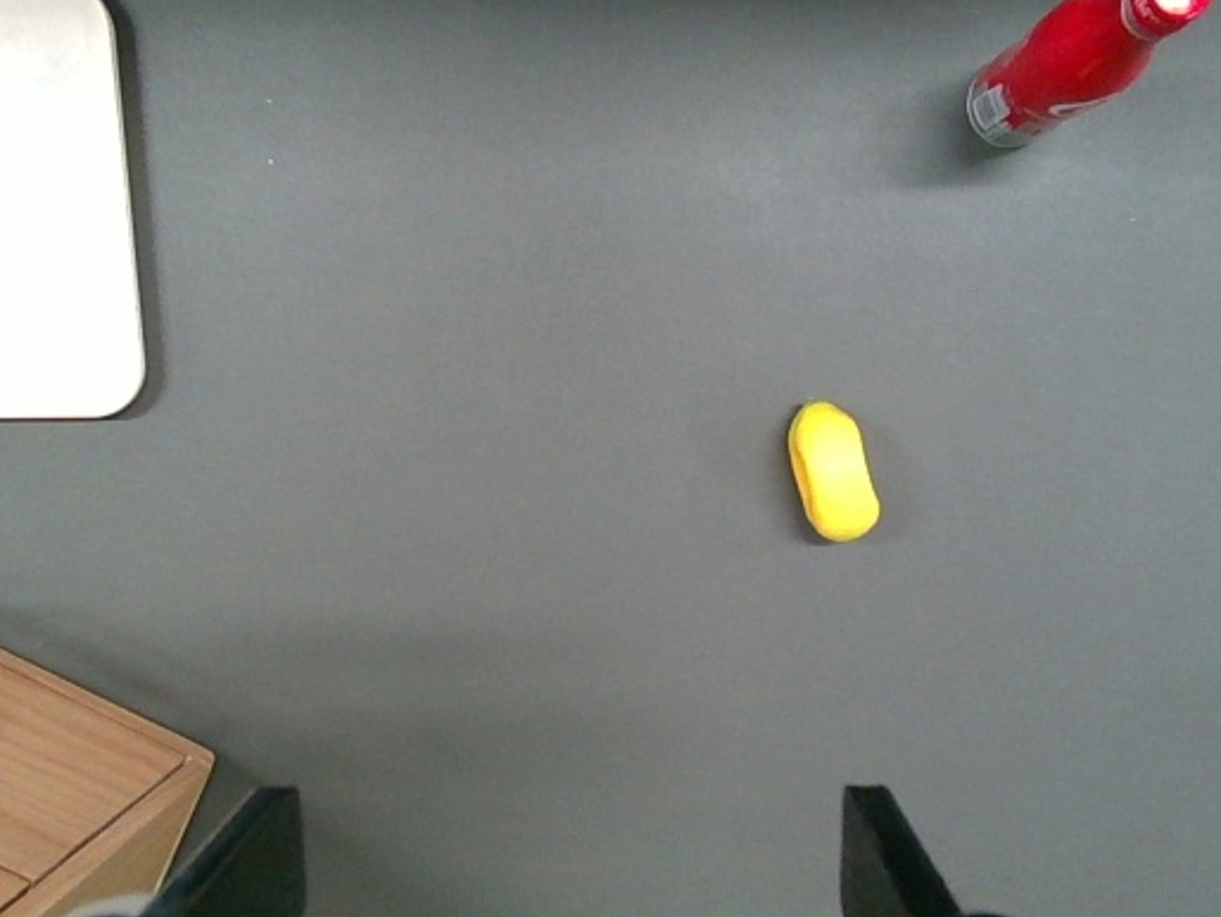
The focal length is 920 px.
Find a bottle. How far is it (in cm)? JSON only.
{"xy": [1086, 51], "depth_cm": 41.1}
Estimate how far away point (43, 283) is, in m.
0.568
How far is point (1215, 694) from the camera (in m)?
0.593
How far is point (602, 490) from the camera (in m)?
0.581
